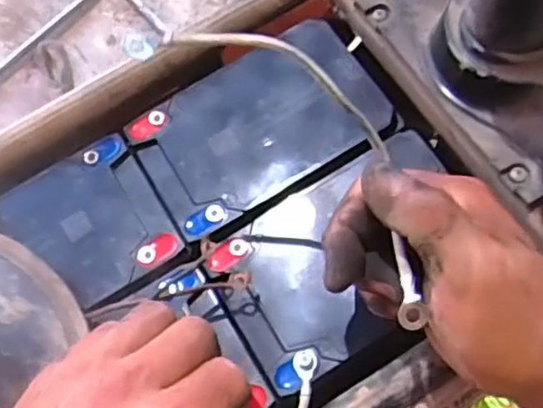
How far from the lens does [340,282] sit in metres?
0.281

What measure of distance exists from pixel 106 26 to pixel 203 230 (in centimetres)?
35.5

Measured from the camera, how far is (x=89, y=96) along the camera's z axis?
40.3cm

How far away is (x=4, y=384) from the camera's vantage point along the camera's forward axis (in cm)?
32.0

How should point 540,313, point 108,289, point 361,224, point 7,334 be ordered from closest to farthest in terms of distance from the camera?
point 540,313 < point 361,224 < point 7,334 < point 108,289

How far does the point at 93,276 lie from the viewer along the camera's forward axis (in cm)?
38.1

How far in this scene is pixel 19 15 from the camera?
2.135ft

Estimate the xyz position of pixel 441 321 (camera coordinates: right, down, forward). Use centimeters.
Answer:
(6.6, 4.6, 25.7)

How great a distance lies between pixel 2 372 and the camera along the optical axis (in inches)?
12.70

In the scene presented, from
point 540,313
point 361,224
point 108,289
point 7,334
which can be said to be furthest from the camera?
point 108,289

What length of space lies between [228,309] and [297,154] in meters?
0.099

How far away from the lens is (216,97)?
414 mm

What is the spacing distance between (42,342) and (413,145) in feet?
0.757

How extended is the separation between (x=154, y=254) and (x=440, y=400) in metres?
0.174

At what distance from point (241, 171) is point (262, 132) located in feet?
0.093

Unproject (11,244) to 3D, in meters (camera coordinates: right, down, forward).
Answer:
(-0.144, 0.023, 0.368)

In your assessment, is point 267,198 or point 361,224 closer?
point 361,224

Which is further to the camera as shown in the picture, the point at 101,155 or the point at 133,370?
the point at 101,155

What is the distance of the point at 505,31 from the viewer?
336mm

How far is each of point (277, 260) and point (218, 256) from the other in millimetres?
34

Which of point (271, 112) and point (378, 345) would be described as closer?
point (378, 345)

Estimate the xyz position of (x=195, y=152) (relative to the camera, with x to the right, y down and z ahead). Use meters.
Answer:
(-0.046, -0.031, 0.403)

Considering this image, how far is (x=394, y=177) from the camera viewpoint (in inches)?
10.26
